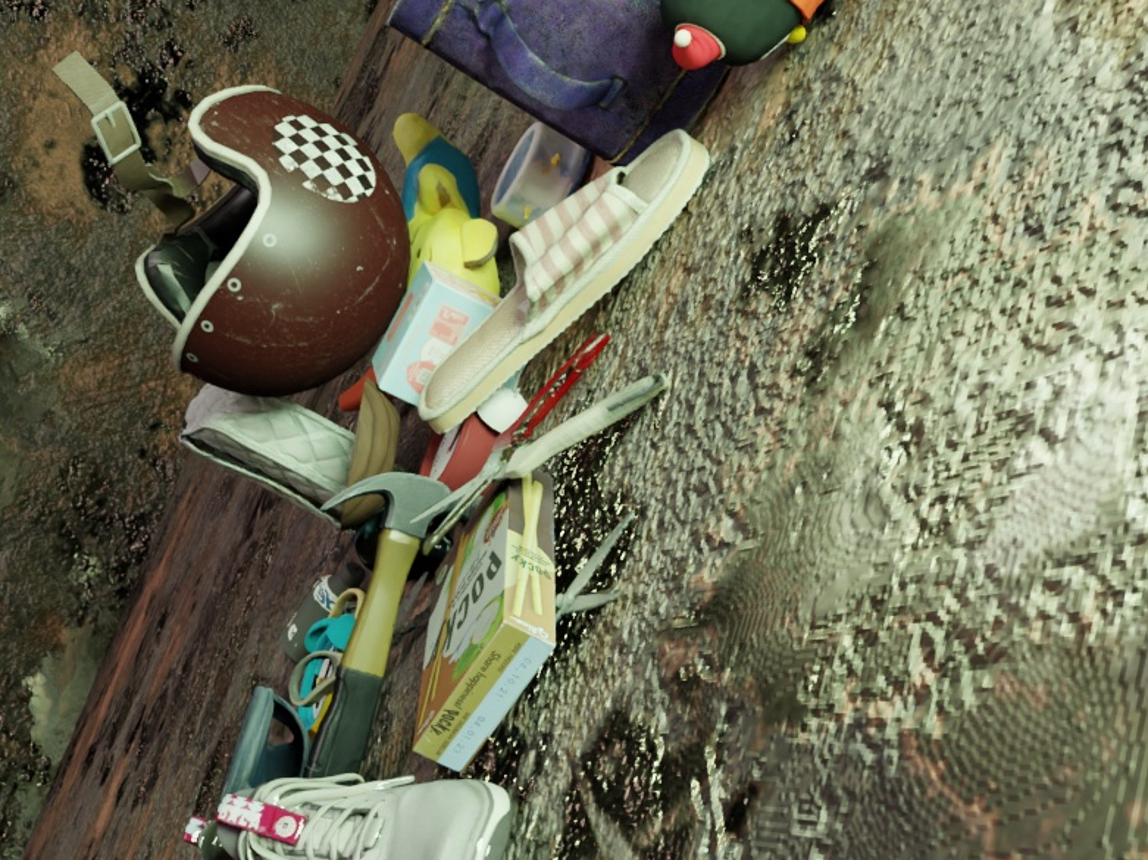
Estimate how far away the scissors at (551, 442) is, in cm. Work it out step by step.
Edges: (421, 543), (666, 376)
Actual size across the view ≈ 18.0 cm
Apparent size = √((666 - 421)² + (543 - 376)²) = 297 px
Focal length ≈ 1350 px
Distance = focal length · actual size / apparent size = 1350 · 18.0 / 297 = 81.8 cm
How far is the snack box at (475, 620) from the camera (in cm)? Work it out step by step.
Edges: (536, 471), (457, 770)
Actual size across the view ≈ 18.4 cm
Apparent size = √((536 - 457)² + (770 - 471)²) = 309 px
Distance = focal length · actual size / apparent size = 1350 · 18.4 / 309 = 80.4 cm
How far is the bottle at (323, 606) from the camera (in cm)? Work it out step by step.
Edges: (360, 563), (285, 653)
Actual size across the view ≈ 10.1 cm
Apparent size = √((360 - 285)² + (653 - 563)²) = 117 px
Distance = focal length · actual size / apparent size = 1350 · 10.1 / 117 = 116.5 cm
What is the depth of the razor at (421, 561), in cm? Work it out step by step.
Edges: (354, 531), (444, 557)
Actual size across the view ≈ 7.0 cm
Apparent size = √((444 - 354)² + (557 - 531)²) = 94 px
Distance = focal length · actual size / apparent size = 1350 · 7.0 / 94 = 100.5 cm
